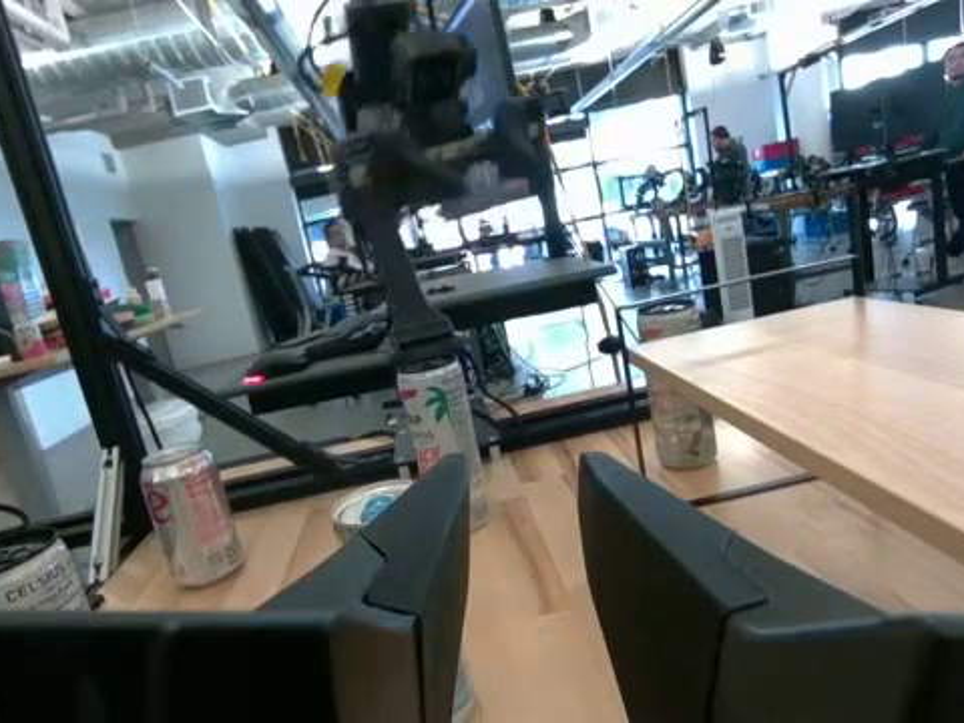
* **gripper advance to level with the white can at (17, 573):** 15.9 centimeters.
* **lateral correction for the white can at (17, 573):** Left.
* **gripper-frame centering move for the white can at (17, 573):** Left by 22.8 centimeters, then down by 14.6 centimeters.
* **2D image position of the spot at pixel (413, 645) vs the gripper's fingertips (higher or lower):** Lower.
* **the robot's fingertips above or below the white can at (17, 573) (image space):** Above.
